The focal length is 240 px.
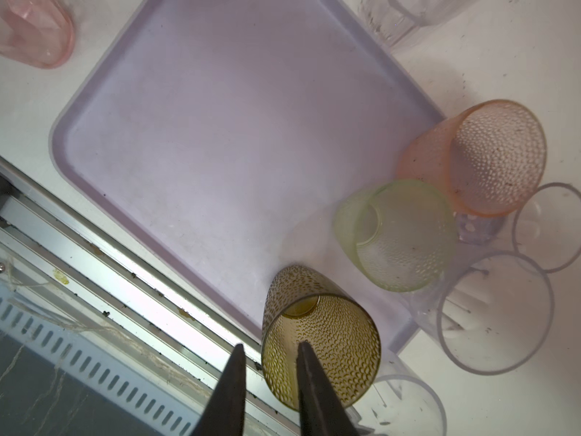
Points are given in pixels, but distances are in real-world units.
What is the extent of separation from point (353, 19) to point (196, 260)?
0.844ft

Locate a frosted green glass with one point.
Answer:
(402, 234)

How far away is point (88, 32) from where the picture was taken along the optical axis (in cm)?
19.7

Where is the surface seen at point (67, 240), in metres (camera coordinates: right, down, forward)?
(-0.212, 0.020, 0.213)

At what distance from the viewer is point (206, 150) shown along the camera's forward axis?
22.3cm

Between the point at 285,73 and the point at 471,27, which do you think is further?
the point at 471,27

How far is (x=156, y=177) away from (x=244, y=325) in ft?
0.521

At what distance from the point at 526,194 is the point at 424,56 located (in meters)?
0.147

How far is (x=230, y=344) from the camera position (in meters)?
0.250

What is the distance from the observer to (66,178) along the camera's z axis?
0.196m

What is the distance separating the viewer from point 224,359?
0.820ft

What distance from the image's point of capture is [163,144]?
216mm

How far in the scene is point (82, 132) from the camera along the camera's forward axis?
20.4 centimetres

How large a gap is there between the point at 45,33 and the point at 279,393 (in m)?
0.302

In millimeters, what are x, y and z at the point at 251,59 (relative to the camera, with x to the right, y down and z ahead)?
(-38, -137, 223)

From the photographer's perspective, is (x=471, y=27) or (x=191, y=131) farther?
(x=471, y=27)

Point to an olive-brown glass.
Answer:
[326, 339]

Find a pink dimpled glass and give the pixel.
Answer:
(476, 158)

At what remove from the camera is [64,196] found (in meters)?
0.209
